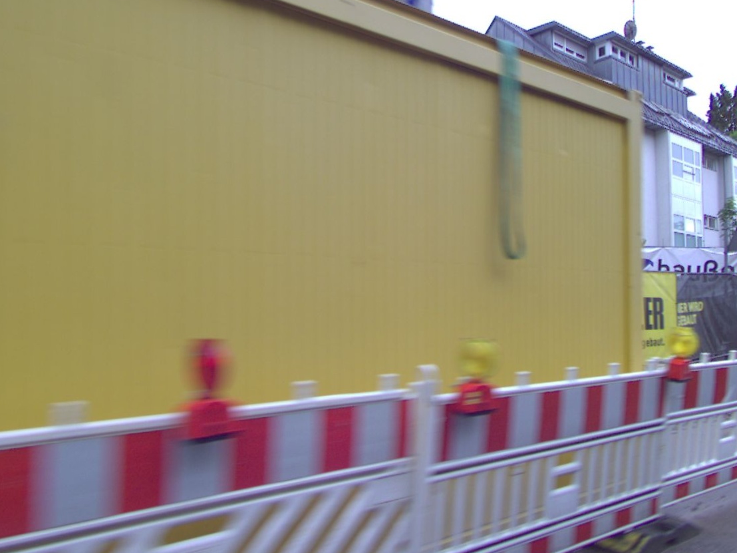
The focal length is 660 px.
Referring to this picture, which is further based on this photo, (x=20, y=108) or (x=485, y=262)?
(x=485, y=262)

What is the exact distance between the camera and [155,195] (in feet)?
8.14

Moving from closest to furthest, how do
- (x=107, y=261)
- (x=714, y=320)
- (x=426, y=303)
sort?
1. (x=107, y=261)
2. (x=426, y=303)
3. (x=714, y=320)

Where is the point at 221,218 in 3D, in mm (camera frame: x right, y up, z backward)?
(-587, 222, -2648)

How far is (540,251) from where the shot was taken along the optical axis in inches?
155

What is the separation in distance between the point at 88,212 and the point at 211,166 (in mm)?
508

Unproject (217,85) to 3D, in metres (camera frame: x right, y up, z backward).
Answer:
(-0.60, 0.72, -2.63)

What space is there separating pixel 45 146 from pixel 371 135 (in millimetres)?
1431

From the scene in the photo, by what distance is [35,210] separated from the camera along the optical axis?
2.20 meters

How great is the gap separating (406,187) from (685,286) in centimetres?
1145

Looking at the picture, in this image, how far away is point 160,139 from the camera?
2.49 meters

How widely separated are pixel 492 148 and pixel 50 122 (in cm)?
227

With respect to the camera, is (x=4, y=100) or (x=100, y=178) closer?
(x=4, y=100)

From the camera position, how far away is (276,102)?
2.80 m

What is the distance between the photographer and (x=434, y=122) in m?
3.38

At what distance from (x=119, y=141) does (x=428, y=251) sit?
5.11 feet

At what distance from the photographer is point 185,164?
257cm

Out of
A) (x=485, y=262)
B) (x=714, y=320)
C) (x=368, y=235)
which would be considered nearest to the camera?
(x=368, y=235)

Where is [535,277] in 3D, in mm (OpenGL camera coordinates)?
(986, -7, -3880)

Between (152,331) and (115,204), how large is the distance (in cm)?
46

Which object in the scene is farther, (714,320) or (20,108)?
(714,320)

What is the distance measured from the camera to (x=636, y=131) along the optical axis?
180 inches

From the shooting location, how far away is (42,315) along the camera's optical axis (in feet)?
7.23
